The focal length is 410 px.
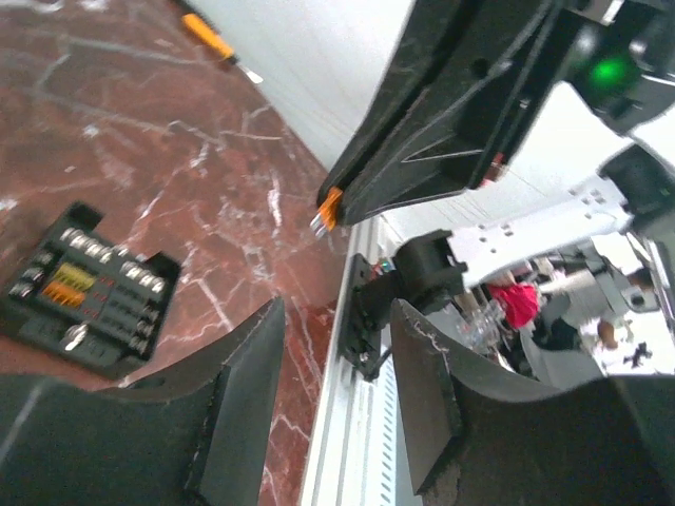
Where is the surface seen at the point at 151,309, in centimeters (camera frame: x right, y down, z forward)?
(-12.9, 3.8, 28.2)

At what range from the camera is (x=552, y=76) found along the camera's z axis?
174mm

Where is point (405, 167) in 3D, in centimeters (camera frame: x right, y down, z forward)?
(2.8, -3.7, 17.4)

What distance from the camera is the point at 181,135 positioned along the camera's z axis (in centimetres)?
43.6

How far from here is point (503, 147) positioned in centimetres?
19.5

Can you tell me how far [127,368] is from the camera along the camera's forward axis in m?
0.25

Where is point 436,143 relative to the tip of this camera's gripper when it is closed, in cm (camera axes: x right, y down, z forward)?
(4.8, -6.6, 2.9)

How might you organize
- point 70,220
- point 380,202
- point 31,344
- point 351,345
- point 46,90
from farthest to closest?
point 351,345 > point 46,90 > point 70,220 > point 31,344 > point 380,202

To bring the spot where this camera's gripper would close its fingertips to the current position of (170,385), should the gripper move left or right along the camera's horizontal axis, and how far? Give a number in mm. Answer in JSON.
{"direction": "left", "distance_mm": 24}

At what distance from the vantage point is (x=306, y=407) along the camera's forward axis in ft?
1.27

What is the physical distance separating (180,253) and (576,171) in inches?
26.54

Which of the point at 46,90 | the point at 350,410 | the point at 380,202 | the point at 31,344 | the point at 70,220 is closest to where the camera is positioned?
the point at 380,202

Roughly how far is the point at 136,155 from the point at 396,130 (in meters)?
0.29

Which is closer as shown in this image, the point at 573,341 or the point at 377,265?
the point at 377,265

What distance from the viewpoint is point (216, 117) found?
50.8 centimetres

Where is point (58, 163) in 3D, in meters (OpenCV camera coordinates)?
(-0.207, -0.067, 0.302)

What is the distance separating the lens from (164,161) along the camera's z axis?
0.39m

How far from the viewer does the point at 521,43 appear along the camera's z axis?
0.16 m

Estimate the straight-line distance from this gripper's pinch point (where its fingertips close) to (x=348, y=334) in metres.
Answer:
0.35

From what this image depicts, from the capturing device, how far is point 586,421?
0.117 feet

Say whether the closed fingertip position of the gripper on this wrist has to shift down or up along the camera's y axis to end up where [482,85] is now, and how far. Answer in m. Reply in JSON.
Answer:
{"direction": "up", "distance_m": 0.082}

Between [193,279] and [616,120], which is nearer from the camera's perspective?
[616,120]

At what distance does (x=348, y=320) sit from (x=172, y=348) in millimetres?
242

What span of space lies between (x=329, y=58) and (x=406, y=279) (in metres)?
0.39

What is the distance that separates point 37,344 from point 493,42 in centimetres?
26.9

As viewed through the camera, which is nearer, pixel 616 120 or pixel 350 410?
pixel 616 120

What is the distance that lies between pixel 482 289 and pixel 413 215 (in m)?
0.25
